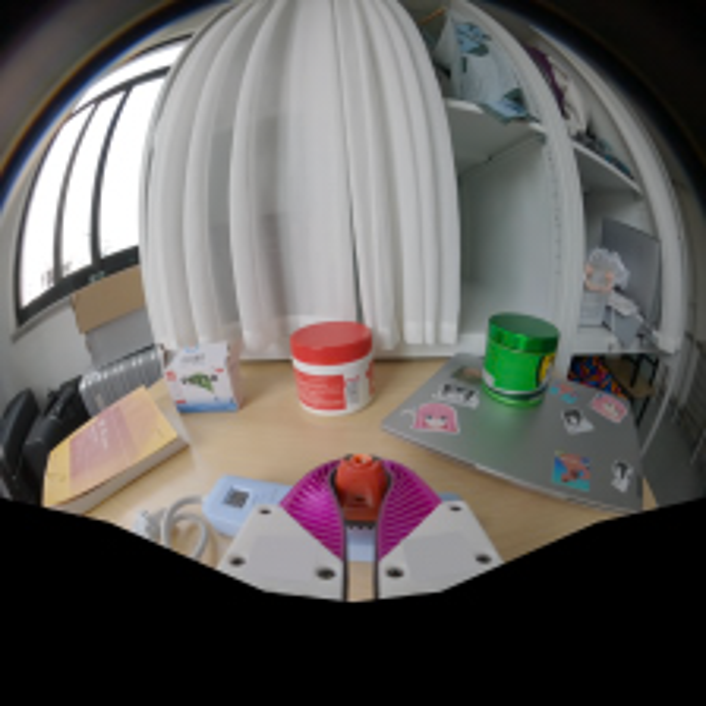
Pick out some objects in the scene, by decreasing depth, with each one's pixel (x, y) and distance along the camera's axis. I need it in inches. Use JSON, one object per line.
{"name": "cardboard box", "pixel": [206, 376], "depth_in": 12.2}
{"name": "red and white jar", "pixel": [332, 360], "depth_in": 11.2}
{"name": "green jar", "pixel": [521, 351], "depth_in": 9.8}

